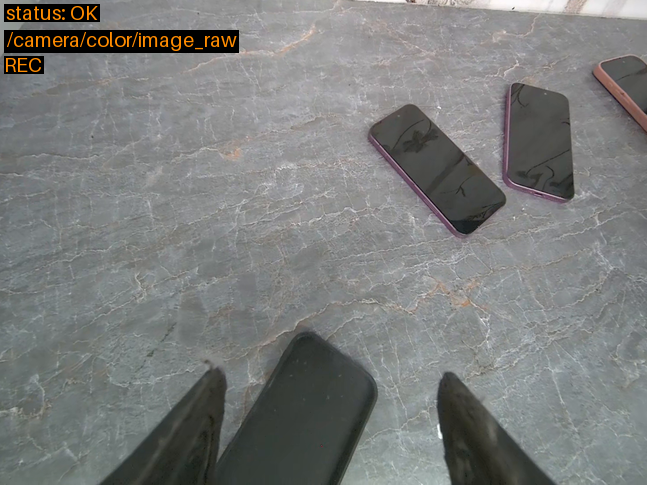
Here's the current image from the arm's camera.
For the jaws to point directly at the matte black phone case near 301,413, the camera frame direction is down.
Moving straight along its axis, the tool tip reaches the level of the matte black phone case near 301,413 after 7.1 centimeters.
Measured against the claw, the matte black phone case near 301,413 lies left.
